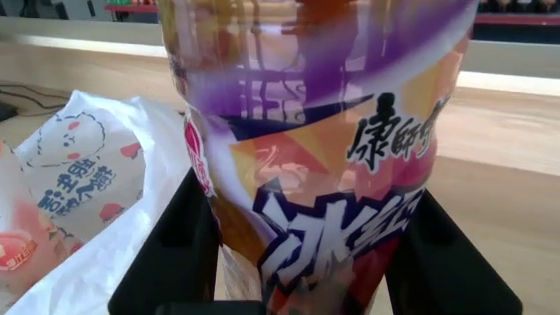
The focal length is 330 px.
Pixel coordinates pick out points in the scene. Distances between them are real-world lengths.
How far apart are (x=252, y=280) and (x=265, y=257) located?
0.01 meters

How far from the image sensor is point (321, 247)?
7.5 cm

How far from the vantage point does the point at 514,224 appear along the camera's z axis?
401mm

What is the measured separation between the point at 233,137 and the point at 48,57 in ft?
3.07

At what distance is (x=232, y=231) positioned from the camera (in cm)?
8.1

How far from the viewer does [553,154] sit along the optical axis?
46.1 centimetres

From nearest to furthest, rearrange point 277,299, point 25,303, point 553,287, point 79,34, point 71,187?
1. point 277,299
2. point 25,303
3. point 553,287
4. point 71,187
5. point 79,34

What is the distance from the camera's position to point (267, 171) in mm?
65

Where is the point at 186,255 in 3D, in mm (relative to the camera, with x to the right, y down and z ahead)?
(-22, 23, 76)

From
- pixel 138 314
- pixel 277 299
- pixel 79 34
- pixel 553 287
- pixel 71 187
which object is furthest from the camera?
pixel 79 34

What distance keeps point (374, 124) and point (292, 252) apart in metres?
0.04

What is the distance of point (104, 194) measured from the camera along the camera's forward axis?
1.487 feet

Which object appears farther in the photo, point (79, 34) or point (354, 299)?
point (79, 34)

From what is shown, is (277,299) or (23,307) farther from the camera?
(23,307)

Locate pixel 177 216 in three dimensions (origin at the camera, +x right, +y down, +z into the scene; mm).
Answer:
(-28, 16, 88)

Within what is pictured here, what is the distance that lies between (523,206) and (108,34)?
735mm

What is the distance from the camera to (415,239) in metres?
0.08

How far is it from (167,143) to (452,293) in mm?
281

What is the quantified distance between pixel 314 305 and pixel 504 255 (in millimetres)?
374

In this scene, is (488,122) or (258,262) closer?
(258,262)

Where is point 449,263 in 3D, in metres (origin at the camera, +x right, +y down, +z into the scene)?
(0.039, 0.024, 0.075)

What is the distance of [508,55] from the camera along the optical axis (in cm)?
41.4

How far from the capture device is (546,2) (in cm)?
146.2
